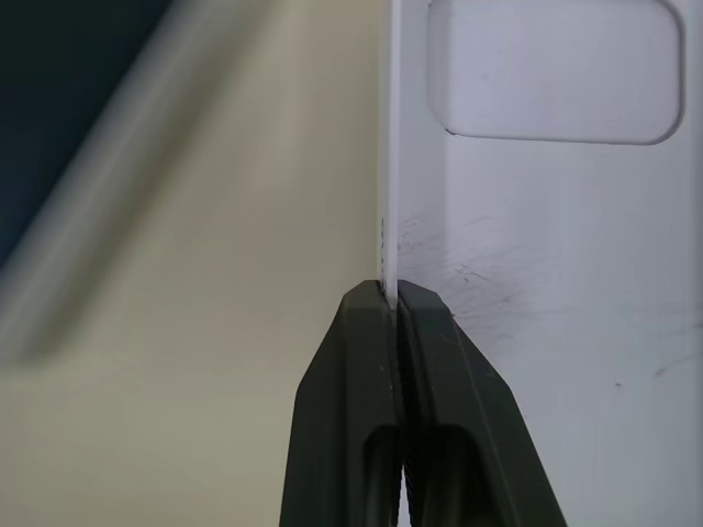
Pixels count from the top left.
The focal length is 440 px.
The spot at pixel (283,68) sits 13.0cm from the camera.
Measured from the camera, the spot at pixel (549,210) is 11.1cm away.
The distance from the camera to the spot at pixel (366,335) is 7.1cm.
